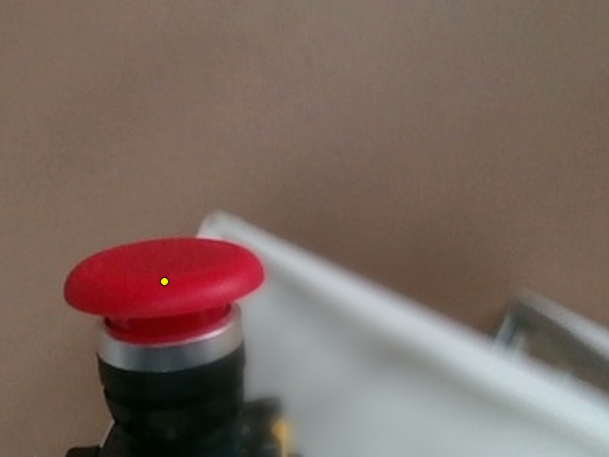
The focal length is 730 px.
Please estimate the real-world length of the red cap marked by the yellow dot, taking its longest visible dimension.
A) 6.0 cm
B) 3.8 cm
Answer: B
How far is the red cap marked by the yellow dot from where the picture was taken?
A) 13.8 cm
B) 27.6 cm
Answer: A
